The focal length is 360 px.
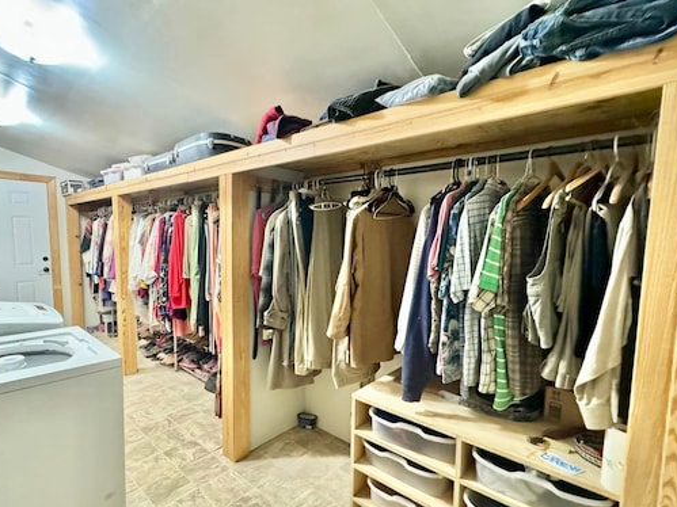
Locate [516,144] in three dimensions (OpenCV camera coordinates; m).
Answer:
(0.68, -0.42, 1.50)

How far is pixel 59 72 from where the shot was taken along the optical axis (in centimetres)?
194

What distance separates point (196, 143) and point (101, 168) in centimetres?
233

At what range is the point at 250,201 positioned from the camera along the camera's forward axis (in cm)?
198

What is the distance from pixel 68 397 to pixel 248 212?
1.18m

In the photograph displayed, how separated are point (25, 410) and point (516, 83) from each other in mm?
1777

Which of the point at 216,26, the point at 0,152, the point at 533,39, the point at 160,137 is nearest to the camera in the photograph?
the point at 533,39

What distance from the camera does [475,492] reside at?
4.29 ft

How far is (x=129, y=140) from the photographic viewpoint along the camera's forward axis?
2694 mm

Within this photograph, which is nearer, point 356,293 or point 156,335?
point 356,293

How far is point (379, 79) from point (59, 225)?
13.8 ft

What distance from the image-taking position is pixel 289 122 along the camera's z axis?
1585 mm

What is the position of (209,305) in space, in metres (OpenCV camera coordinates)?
(-0.89, 0.36, 2.37)

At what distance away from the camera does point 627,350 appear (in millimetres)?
1007

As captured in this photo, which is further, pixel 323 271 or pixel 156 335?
pixel 156 335

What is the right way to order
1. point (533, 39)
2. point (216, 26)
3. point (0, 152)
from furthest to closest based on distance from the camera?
1. point (0, 152)
2. point (216, 26)
3. point (533, 39)

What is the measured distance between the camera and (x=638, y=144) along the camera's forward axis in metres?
1.24

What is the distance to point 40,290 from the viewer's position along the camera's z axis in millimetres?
3778

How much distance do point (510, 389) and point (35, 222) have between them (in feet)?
15.7

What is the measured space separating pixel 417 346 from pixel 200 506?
4.39 ft

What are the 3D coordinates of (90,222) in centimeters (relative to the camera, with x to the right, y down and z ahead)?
(-287, -35, 388)

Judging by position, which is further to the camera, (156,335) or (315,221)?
(156,335)

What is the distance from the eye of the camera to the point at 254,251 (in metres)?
1.96
